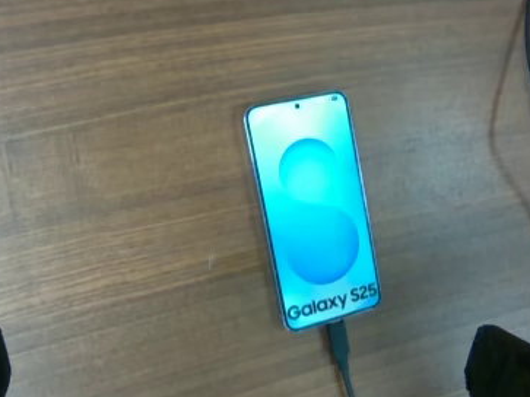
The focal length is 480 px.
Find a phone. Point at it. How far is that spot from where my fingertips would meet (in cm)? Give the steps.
Where the fingertips would meet: pixel (237, 351), depth ≈ 9.5 cm
Phone: pixel (301, 132), depth ≈ 30.0 cm
Forward = object depth - fingertip depth = 30.0 - 9.5 = 20.5 cm
Right of the fingertips ≈ 3.9 cm
Down from the fingertips ≈ -6.6 cm
Straight-line distance = √(forward² + right² + down²) = √(20.5² + 3.9² + (-6.6)²) = 21.9 cm
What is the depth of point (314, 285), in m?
0.304
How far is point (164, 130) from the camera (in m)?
0.287
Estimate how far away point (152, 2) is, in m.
0.284
